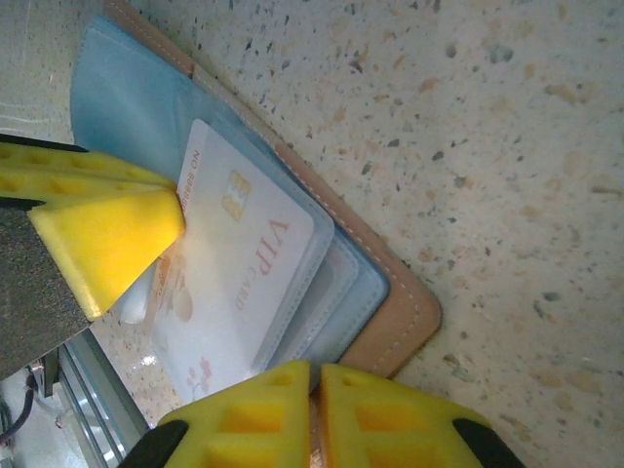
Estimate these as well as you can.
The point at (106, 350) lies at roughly 220 millimetres from the camera.
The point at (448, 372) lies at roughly 74 millimetres from the camera.
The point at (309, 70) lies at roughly 90 millimetres from the camera.
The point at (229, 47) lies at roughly 111 millimetres from the camera.
